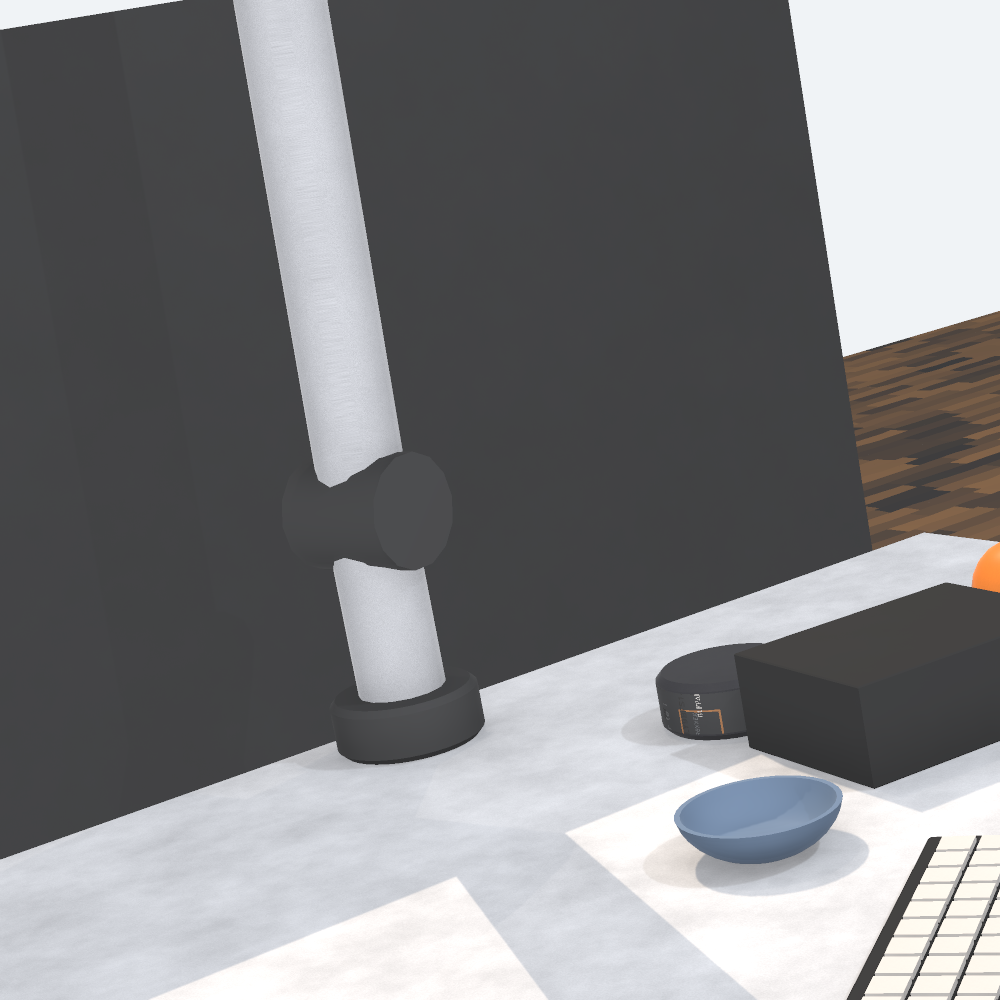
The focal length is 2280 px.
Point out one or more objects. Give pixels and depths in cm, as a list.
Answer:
- box [880,687]: 120.6 cm

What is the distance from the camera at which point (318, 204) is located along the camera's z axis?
1.360 m

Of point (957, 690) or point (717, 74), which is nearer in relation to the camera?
point (957, 690)

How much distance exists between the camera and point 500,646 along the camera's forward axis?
1.633 metres

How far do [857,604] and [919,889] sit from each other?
55.8cm

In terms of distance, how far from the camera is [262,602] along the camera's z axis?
5.019 feet

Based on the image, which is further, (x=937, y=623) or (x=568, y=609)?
(x=568, y=609)

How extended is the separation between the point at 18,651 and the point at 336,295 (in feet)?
1.015

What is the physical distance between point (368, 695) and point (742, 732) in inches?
9.54

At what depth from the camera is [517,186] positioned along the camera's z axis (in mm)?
1612

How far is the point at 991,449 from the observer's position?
17.360 ft

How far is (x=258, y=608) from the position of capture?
1529 millimetres

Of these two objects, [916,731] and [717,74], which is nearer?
[916,731]

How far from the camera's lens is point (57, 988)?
114.4cm

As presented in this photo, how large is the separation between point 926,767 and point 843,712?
56 mm

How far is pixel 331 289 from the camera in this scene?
4.489 feet

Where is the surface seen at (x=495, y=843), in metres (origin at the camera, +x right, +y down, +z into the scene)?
(-0.002, 0.186, 1.235)

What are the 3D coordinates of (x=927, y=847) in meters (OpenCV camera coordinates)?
(0.203, 0.165, 1.081)
